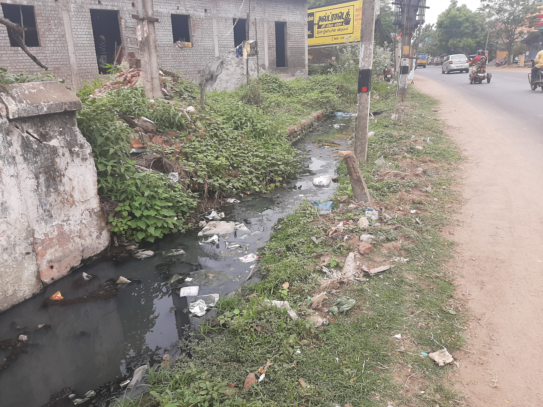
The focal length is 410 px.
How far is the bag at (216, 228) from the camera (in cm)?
419.5
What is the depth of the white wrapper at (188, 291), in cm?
310.3
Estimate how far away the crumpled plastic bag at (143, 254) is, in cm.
372.7
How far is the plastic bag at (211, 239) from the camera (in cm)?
398.9
